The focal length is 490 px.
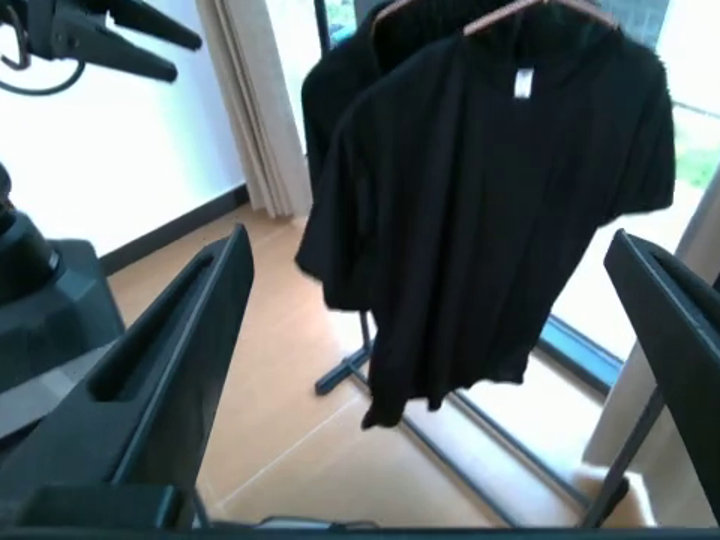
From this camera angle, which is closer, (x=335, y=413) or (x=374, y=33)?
(x=374, y=33)

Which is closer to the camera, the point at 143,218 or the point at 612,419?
the point at 612,419

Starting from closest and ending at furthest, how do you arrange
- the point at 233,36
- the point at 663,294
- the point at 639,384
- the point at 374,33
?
1. the point at 663,294
2. the point at 374,33
3. the point at 639,384
4. the point at 233,36

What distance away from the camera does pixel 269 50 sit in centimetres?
165.9

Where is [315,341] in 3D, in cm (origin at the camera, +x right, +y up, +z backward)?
(-13.9, -23.1, -157.4)

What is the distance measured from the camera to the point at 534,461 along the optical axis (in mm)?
1226

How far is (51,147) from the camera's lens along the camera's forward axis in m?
1.657

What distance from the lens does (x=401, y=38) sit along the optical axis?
61.3 centimetres

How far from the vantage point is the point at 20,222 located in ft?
1.744

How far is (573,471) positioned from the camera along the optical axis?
47.14 inches

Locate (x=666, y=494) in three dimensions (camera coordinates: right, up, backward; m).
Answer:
(0.717, -0.525, -1.071)

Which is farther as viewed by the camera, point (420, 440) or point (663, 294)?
point (420, 440)

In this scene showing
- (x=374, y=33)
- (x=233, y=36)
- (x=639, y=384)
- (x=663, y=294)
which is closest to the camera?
(x=663, y=294)

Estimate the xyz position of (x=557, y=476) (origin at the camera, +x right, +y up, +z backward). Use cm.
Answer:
(50.3, -52.6, -119.2)

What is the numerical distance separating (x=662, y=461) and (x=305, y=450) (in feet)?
2.878

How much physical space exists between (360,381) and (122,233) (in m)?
1.139

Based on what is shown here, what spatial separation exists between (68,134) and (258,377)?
1034mm

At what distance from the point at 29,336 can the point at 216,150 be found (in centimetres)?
162.7

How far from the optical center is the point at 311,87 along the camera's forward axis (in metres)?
0.605

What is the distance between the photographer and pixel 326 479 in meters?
1.256

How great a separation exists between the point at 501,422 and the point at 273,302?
858mm

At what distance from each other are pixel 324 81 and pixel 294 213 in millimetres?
1496

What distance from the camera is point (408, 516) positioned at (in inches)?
46.21
